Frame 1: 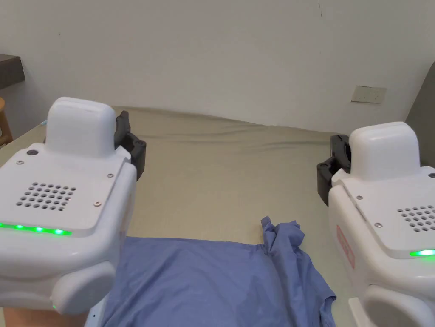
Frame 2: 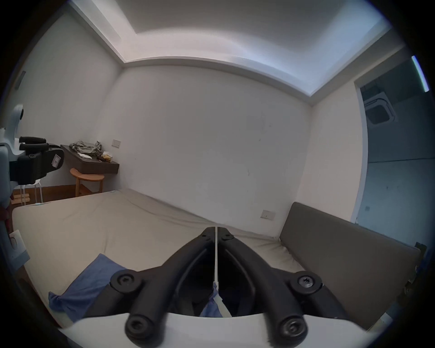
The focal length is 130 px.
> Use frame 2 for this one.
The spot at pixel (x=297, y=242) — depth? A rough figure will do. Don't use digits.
three feet
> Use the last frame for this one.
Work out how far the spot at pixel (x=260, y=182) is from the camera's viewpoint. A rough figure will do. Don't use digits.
five feet
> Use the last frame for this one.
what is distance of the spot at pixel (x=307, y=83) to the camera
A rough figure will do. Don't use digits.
four feet
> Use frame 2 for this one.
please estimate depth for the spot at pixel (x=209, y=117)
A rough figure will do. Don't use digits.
five feet
